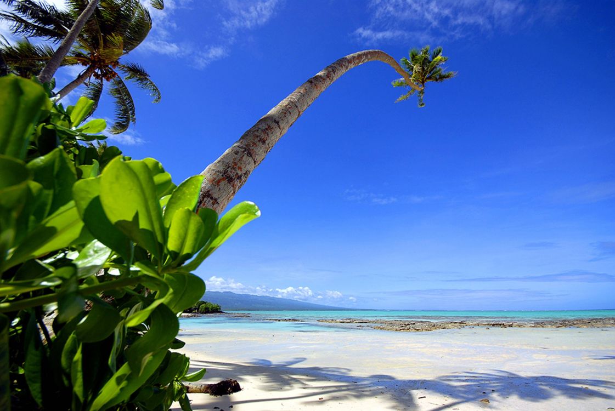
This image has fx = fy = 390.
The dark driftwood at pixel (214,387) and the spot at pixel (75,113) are 263.0 centimetres apart.
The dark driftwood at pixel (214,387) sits 319.6 centimetres from the camera.
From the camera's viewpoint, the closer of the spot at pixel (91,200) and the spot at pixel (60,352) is the spot at pixel (91,200).
